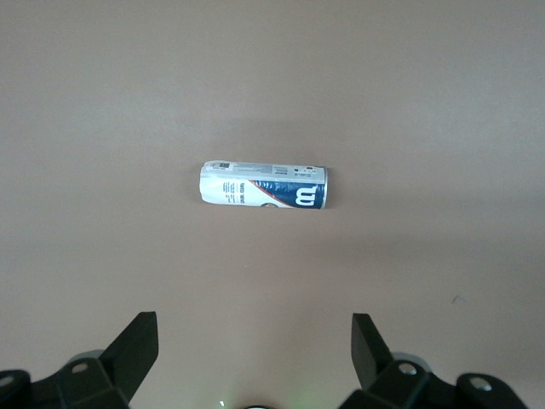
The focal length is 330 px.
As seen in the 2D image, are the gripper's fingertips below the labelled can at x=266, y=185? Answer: Yes
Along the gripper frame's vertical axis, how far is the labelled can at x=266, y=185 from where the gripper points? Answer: Up 2.6 in
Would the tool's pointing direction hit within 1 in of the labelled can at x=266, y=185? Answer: No
